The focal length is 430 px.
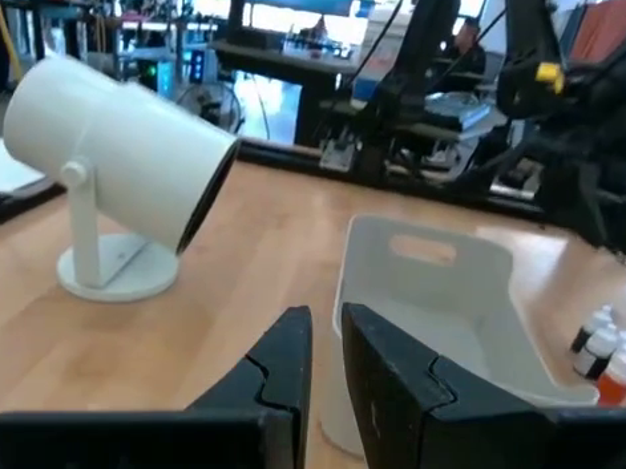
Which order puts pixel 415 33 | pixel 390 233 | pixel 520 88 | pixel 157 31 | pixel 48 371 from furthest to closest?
pixel 157 31
pixel 415 33
pixel 520 88
pixel 390 233
pixel 48 371

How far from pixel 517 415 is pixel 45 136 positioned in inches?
12.94

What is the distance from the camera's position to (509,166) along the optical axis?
448mm

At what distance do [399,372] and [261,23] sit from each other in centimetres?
135.7

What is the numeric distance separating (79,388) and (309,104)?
99.7 centimetres

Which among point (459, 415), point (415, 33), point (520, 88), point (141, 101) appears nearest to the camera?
point (459, 415)

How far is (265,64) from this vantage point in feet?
4.01

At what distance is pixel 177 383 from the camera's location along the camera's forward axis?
28.0 centimetres

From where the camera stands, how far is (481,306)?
0.39 meters

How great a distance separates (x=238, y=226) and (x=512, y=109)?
349 mm

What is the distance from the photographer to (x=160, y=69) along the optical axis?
435.7 centimetres

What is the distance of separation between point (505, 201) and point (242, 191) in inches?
17.20

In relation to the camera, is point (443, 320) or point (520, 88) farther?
point (520, 88)

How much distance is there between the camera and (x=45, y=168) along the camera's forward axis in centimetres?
29.5

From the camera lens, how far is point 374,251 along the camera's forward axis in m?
0.40

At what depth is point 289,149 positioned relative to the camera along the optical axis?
799 millimetres

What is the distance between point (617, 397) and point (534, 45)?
1.231 ft

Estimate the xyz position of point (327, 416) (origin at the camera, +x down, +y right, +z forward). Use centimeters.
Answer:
(11.1, 0.9, 26.2)

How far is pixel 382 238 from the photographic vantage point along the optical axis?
0.39 m

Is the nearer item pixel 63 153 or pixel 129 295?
pixel 63 153

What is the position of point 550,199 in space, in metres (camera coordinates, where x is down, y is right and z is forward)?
(-0.032, 0.223, 0.419)

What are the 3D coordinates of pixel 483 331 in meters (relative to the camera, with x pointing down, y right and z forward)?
(0.084, 0.145, 0.379)

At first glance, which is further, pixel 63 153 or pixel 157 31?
pixel 157 31
